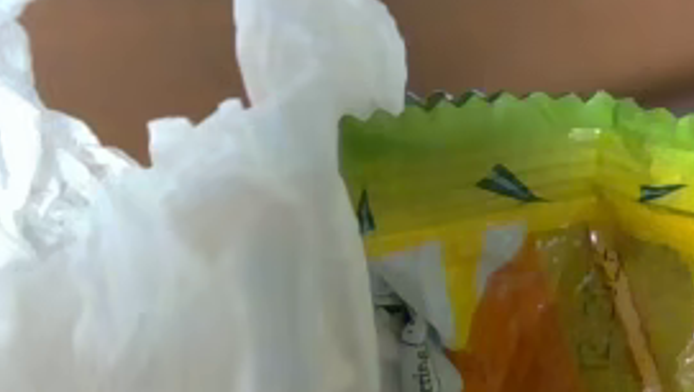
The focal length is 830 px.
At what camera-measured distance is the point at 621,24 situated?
268 mm

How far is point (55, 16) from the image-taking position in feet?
0.938

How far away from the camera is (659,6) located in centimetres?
26.9

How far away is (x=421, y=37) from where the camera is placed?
0.273 metres

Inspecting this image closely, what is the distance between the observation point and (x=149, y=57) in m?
0.279

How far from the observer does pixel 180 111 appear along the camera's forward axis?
274 mm

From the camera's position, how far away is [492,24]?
272 mm

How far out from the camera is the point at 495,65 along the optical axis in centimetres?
26.8

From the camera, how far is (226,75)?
0.276m
